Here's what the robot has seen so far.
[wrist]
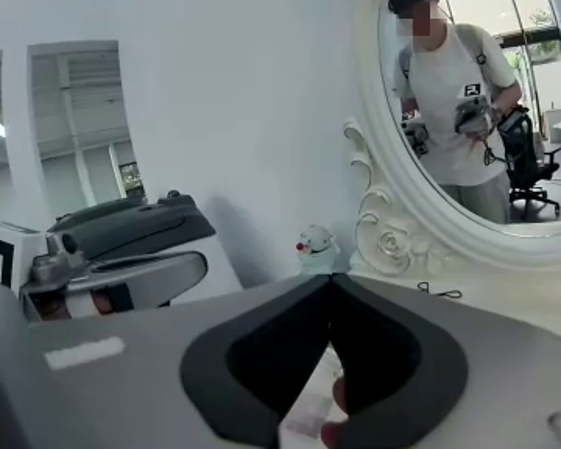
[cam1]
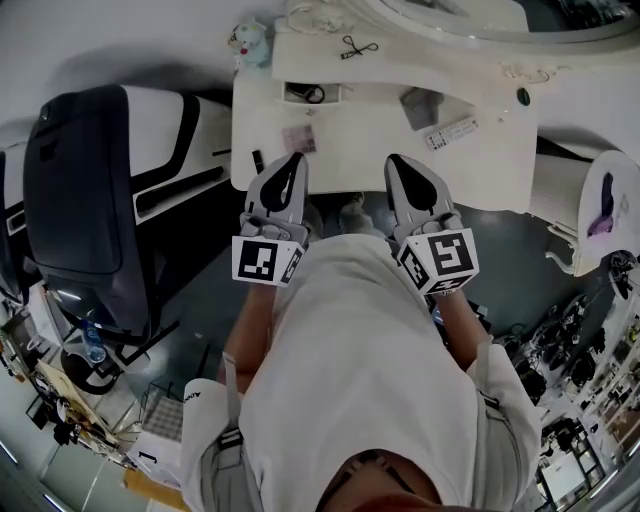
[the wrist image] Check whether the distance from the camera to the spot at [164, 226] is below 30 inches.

Yes.

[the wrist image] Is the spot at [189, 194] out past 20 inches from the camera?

Yes.

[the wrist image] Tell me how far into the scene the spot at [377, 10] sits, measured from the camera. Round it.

10 inches.

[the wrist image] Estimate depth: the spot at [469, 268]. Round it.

13 inches.

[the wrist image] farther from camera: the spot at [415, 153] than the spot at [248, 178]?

No.

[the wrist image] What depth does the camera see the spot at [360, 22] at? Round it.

11 inches.

